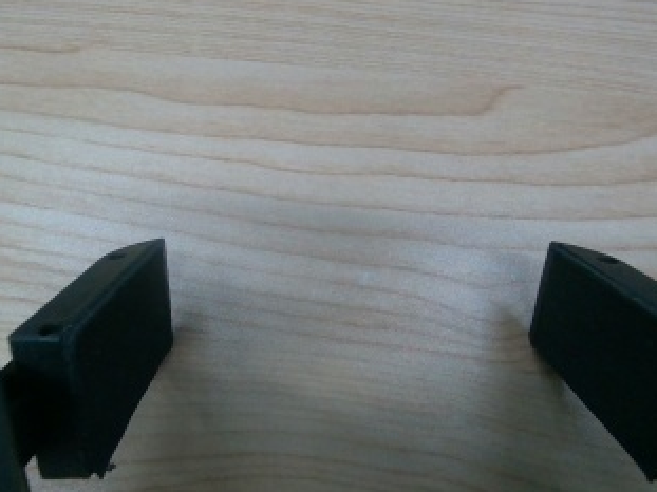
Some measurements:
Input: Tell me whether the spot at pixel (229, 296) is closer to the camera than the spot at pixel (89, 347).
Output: no
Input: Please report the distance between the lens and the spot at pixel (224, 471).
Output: ~104mm
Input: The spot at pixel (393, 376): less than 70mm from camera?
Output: no
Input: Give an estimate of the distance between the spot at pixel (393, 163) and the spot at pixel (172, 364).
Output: ~80mm
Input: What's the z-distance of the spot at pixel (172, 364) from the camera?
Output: ~111mm
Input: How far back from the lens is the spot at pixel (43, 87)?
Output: ~138mm
